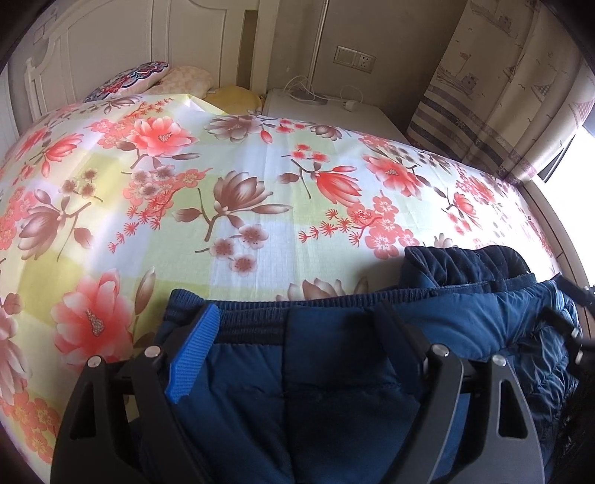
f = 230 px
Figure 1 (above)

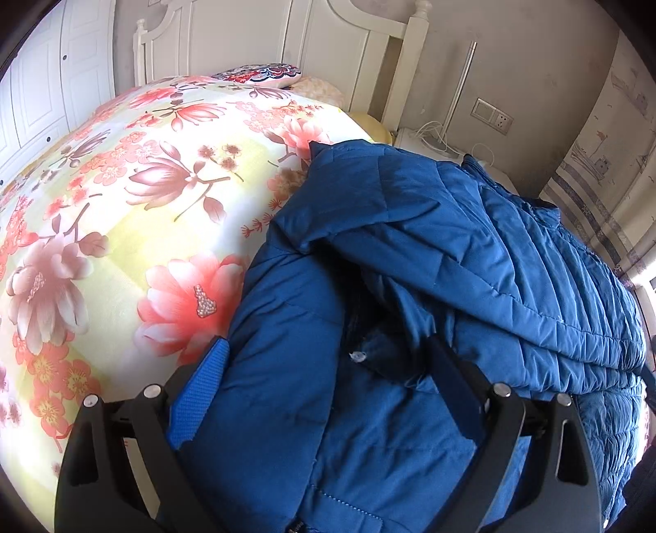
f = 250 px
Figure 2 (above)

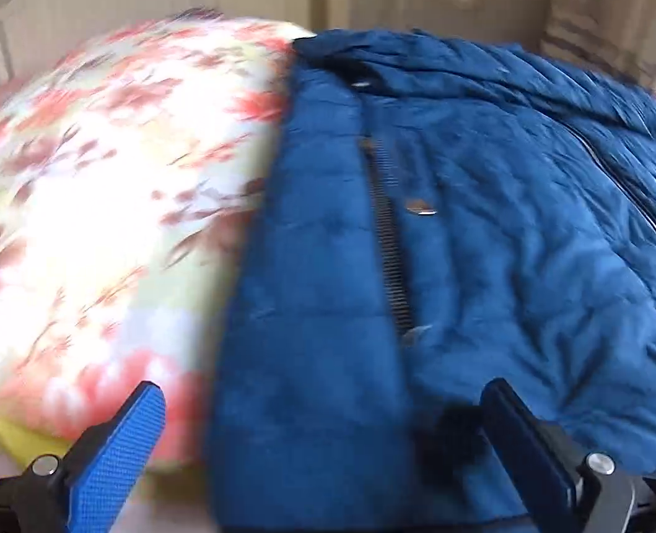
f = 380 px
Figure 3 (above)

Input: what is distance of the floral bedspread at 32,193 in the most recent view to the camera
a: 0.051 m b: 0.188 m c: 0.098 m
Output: b
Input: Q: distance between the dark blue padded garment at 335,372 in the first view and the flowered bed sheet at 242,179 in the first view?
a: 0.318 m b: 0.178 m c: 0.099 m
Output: b
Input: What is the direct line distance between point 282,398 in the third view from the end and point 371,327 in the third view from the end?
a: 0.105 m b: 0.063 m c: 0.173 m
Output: b
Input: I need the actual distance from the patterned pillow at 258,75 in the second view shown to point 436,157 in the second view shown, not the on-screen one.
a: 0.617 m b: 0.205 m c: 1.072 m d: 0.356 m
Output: a
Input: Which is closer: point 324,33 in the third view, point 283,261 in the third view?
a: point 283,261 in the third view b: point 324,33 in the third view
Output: a
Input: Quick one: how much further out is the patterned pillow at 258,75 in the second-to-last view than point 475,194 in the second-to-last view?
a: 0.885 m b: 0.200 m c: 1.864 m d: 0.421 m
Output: d
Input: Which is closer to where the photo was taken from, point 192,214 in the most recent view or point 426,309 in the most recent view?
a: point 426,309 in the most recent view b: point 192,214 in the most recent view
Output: a
